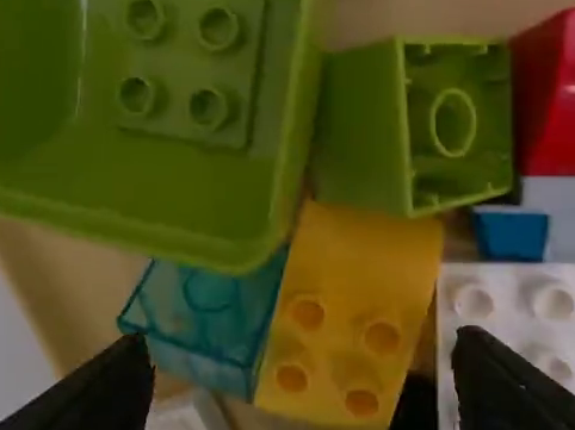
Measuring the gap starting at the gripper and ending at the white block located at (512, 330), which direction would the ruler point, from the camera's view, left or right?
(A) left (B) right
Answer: B
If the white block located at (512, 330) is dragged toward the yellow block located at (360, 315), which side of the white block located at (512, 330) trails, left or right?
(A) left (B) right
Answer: B
